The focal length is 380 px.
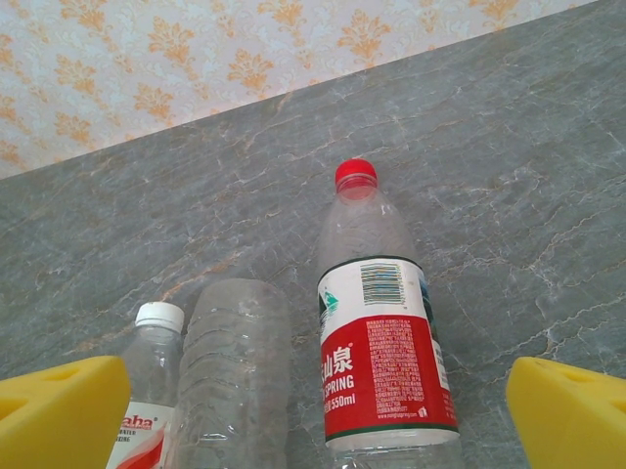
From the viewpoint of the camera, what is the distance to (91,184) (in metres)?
0.503

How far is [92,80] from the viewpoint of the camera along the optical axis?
48.5cm

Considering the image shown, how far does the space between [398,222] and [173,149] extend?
1.146ft

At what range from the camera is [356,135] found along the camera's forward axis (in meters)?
0.384

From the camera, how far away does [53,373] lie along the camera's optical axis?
0.079 meters

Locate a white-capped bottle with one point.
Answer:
(152, 391)

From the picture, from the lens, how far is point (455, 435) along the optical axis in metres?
0.175

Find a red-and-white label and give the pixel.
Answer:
[381,332]

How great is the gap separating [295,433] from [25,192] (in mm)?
550

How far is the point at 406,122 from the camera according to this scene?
0.371 m

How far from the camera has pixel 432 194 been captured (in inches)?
12.11

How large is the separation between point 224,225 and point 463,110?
0.250 metres

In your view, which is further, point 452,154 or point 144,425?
point 452,154

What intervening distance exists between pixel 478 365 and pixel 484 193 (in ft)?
0.434

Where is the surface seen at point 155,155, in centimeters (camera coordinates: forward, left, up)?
(49.2, 20.9, 9.8)

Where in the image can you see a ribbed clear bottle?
[235,371]

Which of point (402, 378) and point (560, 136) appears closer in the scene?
point (402, 378)

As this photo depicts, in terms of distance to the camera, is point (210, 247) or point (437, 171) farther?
point (210, 247)

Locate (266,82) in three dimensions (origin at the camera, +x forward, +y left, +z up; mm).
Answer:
(478, 63, 187)

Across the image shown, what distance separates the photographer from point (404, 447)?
0.164 metres
